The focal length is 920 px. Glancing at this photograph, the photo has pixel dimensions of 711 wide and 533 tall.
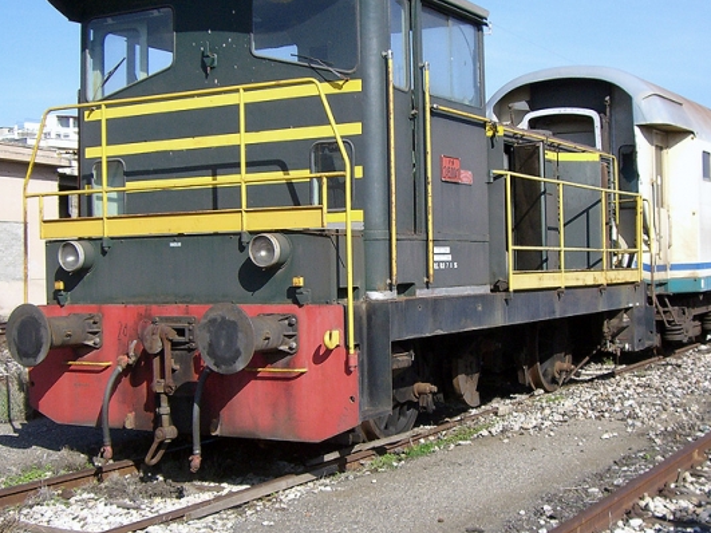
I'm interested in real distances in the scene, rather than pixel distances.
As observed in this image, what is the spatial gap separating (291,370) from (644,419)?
3857mm

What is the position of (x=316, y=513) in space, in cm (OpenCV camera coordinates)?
(-22, 141, 532)

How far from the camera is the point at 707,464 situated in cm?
645

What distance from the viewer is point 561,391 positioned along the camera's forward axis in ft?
30.6

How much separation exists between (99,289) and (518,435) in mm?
3409

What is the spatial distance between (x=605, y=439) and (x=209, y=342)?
138 inches

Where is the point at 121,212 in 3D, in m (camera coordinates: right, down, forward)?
(-1.76, -0.41, 7.05)

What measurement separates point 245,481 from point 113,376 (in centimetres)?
111

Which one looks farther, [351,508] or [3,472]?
[3,472]

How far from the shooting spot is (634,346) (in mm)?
9663

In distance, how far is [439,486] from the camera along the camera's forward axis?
229 inches

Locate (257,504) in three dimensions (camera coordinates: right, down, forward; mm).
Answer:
(-574, 1402, 5525)

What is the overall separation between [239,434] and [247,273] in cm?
97

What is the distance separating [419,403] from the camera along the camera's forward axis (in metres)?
6.96

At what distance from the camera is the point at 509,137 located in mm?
8404

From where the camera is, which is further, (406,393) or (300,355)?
(406,393)

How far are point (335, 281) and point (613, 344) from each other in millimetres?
4830

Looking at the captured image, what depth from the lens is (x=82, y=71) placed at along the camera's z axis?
7096 mm

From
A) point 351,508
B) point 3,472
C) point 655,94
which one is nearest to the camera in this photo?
point 351,508

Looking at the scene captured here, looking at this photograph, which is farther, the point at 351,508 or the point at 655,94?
the point at 655,94

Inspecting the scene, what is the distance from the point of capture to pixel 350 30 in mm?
6101

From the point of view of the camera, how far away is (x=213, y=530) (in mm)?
5047

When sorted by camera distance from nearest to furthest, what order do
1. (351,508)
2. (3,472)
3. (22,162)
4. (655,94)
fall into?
(351,508) → (3,472) → (655,94) → (22,162)
